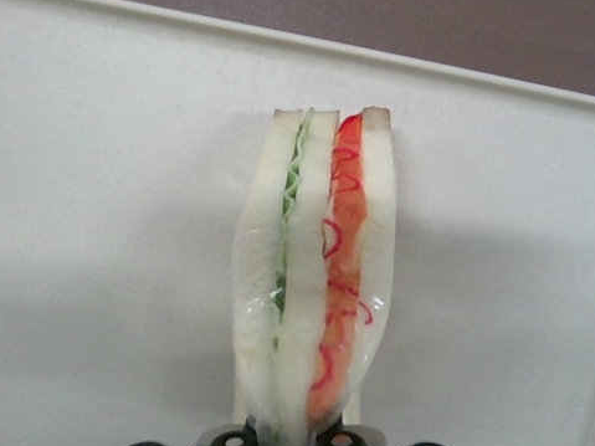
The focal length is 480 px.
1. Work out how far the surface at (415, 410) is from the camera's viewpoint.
24.1cm.
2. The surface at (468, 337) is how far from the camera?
23.3cm.
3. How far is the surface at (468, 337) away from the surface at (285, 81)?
15.1cm.
